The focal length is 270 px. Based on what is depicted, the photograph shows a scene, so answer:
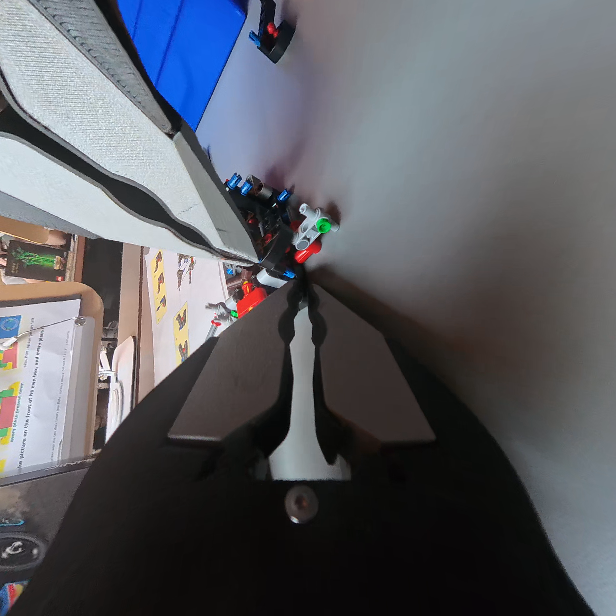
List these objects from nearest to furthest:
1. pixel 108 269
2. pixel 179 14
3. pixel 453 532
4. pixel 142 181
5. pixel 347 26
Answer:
1. pixel 453 532
2. pixel 142 181
3. pixel 347 26
4. pixel 179 14
5. pixel 108 269

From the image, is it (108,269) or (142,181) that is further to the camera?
(108,269)

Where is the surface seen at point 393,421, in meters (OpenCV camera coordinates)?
(0.021, 0.028, 0.068)

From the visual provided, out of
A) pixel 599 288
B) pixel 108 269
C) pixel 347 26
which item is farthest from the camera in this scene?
pixel 108 269

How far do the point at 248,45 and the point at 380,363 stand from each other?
1.031 feet

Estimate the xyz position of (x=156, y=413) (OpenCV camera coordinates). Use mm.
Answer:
(-39, 27, 69)

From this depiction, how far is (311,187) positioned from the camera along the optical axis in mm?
166

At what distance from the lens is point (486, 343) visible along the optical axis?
0.092 meters

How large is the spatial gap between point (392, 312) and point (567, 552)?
0.084 metres

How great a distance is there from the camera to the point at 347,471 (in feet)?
0.408

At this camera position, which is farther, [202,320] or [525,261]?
[202,320]

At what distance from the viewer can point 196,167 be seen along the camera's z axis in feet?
0.322

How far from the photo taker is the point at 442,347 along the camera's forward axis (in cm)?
10.2

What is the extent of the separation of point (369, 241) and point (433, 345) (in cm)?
5.6

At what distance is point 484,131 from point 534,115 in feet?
0.046

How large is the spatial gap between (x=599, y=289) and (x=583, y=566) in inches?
2.83

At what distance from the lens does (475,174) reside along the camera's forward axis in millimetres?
101

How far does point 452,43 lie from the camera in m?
0.113

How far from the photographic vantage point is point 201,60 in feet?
0.903

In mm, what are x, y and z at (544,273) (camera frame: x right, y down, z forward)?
(71, -10, 84)

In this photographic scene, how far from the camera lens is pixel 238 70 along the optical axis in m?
0.261

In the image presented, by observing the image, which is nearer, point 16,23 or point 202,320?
point 16,23

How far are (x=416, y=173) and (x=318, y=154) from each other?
0.231 ft
